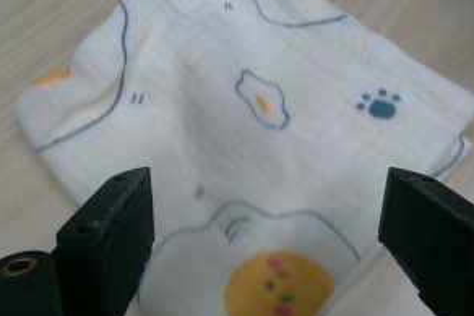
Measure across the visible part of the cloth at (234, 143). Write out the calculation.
Physical span ≈ 15.9 cm
Opposite edges: (101, 25), (364, 258)
Apparent span = √((364 - 101)² + (258 - 25)²) = 351 px
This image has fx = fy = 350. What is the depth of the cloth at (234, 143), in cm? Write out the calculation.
Depth = focal length · physical span / apparent span = 350 · 15.9 / 351 = 15.9 cm
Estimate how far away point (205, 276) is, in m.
0.126
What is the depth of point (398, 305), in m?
0.125
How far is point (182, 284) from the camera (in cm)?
12.6
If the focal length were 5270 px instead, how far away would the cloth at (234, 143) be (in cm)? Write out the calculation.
Depth = focal length · physical span / apparent span = 5270 · 15.9 / 351 = 238.7 cm
